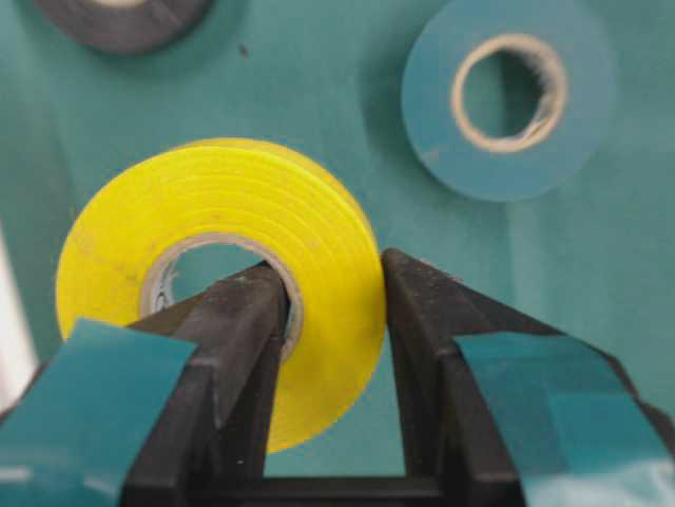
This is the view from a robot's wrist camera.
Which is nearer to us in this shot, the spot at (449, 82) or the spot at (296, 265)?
the spot at (296, 265)

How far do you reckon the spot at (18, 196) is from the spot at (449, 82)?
16.8 cm

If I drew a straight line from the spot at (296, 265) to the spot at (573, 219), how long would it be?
16.3 cm

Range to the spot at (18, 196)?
25.8 cm

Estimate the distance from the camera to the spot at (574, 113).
22.9 cm

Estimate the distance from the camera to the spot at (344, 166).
25.2 cm

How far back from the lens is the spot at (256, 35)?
24.3 cm

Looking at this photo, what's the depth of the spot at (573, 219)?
25.3 cm

